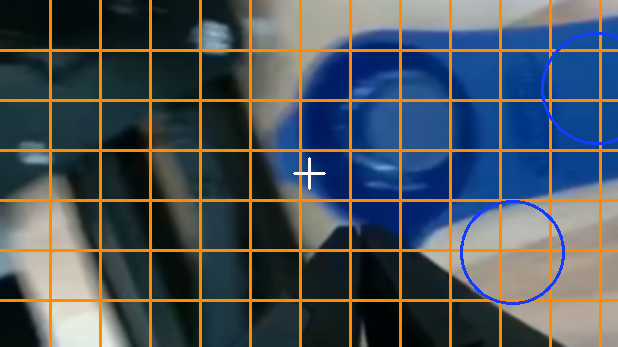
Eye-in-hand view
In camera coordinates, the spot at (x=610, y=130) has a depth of 12.2 cm.
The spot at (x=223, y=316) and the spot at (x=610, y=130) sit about 13.4 cm from each other.
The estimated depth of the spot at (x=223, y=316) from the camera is 19.0 cm.
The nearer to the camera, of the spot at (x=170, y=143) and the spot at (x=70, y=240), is the spot at (x=170, y=143).
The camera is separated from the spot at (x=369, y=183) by 15.5 cm.
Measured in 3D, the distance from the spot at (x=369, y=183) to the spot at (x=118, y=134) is 9.8 cm.
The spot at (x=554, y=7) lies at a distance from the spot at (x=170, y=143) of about 12.6 cm.
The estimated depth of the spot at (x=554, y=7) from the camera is 13.3 cm.
